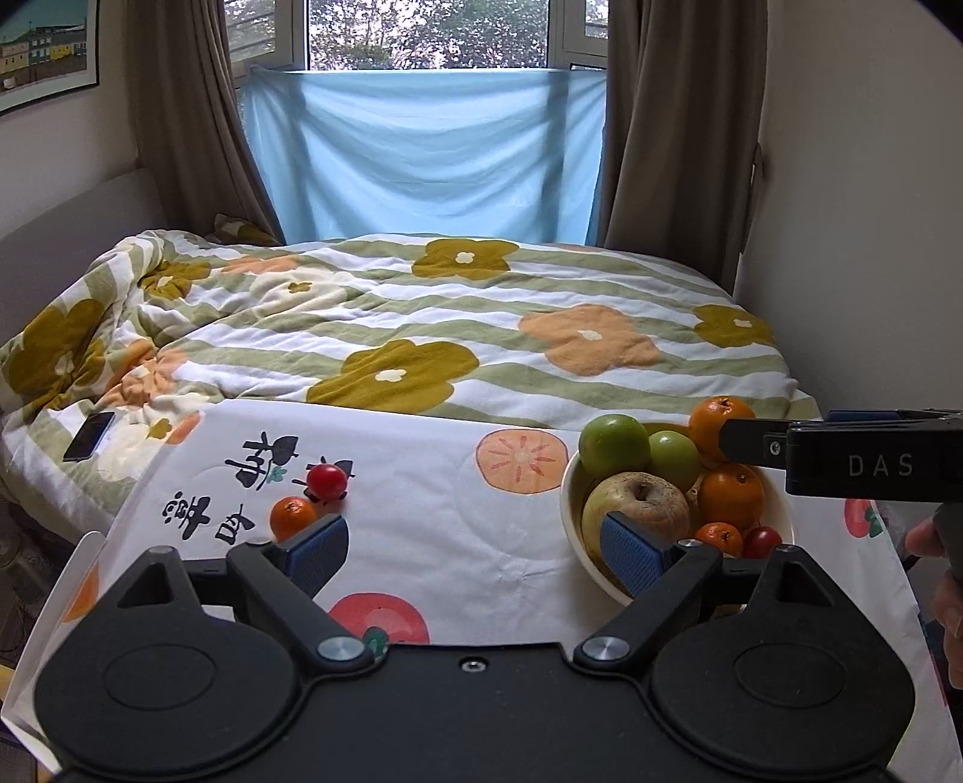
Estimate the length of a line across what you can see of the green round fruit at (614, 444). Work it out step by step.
Actual size: about 5.2 cm
Edges: (579, 451), (648, 438)
Size in the image = sqrt((648 - 579)^2 + (451 - 438)^2) = 70 px
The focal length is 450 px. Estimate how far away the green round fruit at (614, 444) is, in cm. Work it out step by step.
Distance from the camera = focal length * actual size / size in the image = 450 * 5.2 / 70 = 33.4 cm
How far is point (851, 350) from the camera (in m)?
0.74
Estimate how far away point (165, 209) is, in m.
1.29
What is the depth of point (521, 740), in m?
0.04
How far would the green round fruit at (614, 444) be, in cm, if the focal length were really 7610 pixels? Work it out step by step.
Distance from the camera = focal length * actual size / size in the image = 7610 * 5.2 / 70 = 565.3 cm
